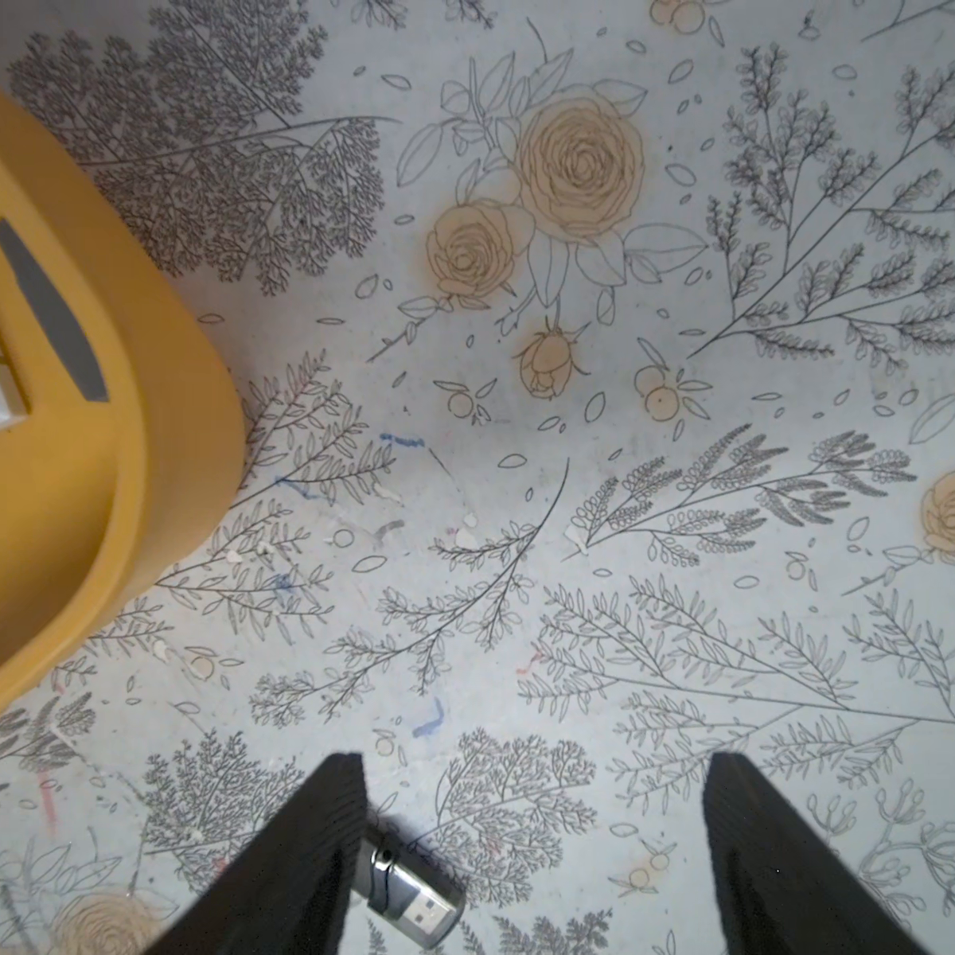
What's the distance between the gripper's fingertips and the pale flash drive at (x=407, y=890) in inches? Return JSON.

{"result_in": 4.7}

